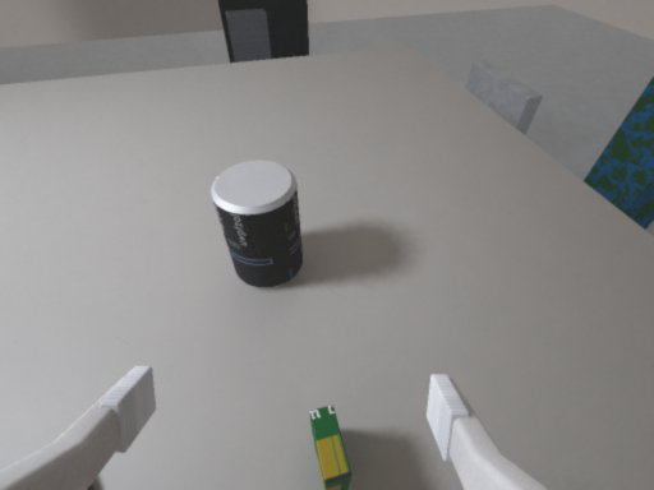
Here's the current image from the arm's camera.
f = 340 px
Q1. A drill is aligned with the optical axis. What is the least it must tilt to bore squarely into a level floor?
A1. approx. 43°

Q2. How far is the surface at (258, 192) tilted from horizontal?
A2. approx. 0°

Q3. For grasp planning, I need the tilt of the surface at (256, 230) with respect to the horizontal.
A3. approx. 90°

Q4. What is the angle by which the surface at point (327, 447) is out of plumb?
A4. approx. 90°

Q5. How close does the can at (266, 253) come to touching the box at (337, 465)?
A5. approx. 14cm

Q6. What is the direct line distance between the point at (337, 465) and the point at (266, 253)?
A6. approx. 18cm

